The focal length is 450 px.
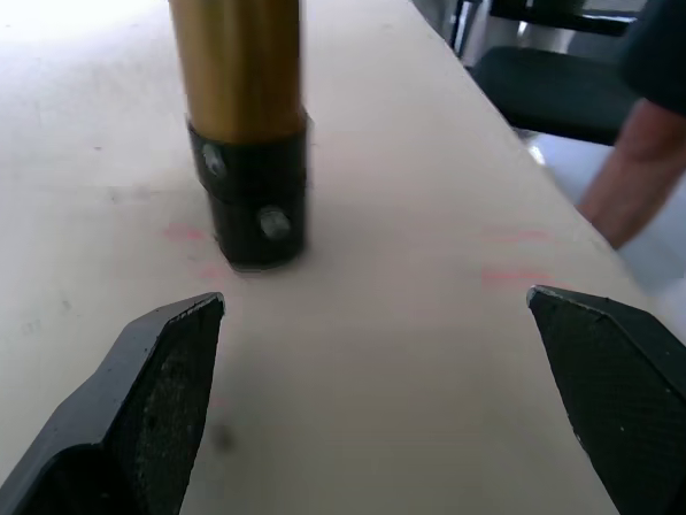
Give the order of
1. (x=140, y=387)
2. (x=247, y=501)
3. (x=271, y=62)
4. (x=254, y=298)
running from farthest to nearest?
(x=254, y=298), (x=271, y=62), (x=247, y=501), (x=140, y=387)

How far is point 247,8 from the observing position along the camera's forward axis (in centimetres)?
9.4

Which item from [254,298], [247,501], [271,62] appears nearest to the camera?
[247,501]

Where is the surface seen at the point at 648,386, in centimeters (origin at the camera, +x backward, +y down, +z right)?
(-6.6, 1.9, 4.5)

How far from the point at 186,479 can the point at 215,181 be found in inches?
2.86

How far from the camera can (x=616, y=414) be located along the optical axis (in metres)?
0.07

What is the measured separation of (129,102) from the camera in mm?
220

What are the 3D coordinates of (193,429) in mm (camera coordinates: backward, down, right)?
(-83, 32, -28)

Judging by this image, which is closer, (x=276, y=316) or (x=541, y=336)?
(x=541, y=336)

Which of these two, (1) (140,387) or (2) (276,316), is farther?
(2) (276,316)

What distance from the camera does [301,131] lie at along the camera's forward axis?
0.12 metres

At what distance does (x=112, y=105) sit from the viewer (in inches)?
8.54

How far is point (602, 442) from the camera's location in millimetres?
77

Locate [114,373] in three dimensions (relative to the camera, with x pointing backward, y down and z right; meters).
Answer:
(-0.064, 0.017, -0.033)

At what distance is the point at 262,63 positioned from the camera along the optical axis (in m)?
0.10

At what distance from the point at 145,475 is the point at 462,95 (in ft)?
0.81

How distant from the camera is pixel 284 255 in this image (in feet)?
0.45

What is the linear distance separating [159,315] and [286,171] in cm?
5.7

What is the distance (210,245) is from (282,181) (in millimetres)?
37

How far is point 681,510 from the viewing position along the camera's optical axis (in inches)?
2.46

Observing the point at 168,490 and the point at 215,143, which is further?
the point at 215,143

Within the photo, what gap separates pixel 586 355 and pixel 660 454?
0.070 ft
